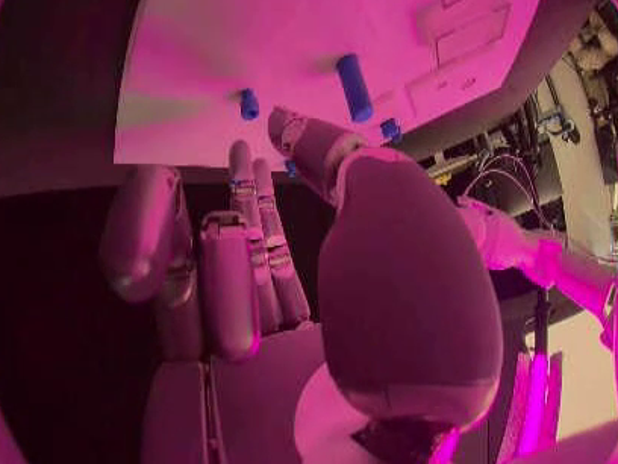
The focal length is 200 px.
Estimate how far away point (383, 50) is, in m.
0.141
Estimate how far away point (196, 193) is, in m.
0.288
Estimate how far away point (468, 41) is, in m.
0.119
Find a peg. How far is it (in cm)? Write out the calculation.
Pixel: (353, 84)
Endpoints: (344, 55), (364, 120)
Apparent size = √((364 - 344)² + (120 - 55)²) = 68 px
Physical size ≈ 4.2 cm
Distance from the camera = focal length · physical size / apparent size = 200 · 4.2 / 68 = 12.4 cm
